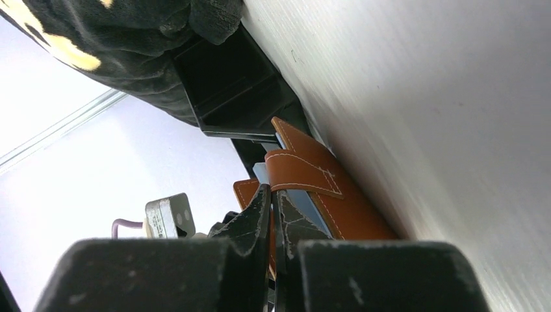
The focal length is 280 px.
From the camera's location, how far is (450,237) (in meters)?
0.092

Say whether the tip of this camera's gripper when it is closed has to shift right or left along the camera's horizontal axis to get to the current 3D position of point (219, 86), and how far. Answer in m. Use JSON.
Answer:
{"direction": "left", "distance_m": 0.045}

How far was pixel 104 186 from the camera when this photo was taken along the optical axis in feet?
2.554

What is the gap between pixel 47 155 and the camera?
2.582ft

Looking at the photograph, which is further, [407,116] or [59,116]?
[59,116]

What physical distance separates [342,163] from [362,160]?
5.4cm

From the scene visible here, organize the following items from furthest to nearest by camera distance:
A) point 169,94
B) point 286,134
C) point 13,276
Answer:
point 13,276 > point 169,94 > point 286,134

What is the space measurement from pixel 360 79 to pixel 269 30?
0.350 feet

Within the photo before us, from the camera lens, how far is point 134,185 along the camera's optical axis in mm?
777

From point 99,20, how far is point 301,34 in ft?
0.581

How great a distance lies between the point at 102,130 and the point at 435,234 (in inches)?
34.63

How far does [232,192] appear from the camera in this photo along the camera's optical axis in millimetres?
772

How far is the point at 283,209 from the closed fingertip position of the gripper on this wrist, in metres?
0.047

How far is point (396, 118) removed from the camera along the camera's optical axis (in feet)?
0.263

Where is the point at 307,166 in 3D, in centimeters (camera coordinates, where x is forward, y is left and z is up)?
(16.4, -2.0, -0.5)

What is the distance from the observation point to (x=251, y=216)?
9.7 cm

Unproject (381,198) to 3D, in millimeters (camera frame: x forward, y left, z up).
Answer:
(151, -58, -22)

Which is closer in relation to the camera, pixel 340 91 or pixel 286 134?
pixel 340 91

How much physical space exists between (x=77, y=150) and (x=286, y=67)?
81.8 centimetres

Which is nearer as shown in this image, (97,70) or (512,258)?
(512,258)

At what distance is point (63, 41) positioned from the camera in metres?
0.258

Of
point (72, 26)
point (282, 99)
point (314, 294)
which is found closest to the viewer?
point (314, 294)

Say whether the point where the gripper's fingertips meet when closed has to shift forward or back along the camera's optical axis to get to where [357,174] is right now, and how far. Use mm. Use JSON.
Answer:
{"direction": "forward", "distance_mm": 21}

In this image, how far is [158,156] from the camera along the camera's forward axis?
78.0cm

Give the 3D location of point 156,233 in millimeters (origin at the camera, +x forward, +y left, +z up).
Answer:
(237, 100, -64)

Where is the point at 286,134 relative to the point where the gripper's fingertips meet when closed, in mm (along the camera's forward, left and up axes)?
(28, -9, 31)
